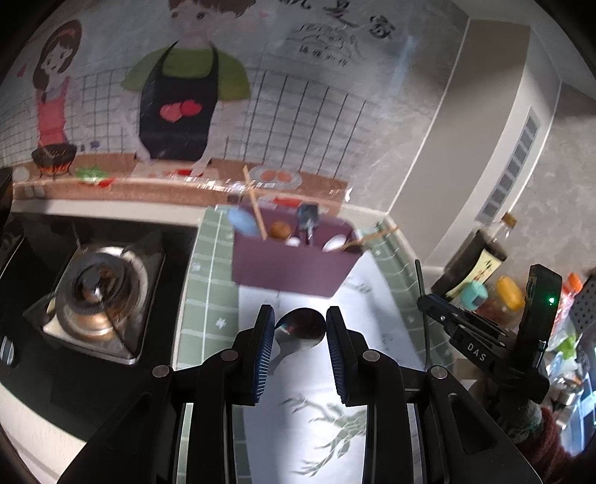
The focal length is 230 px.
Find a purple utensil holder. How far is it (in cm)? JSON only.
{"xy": [290, 266], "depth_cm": 33.3}
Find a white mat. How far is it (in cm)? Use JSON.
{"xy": [309, 409], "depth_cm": 24.3}
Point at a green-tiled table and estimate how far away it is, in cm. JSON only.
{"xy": [202, 309], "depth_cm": 30.4}
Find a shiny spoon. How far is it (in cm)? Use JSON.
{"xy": [298, 328], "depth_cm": 13.0}
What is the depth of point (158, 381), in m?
0.061
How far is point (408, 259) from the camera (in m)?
0.478
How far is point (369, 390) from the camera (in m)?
0.068
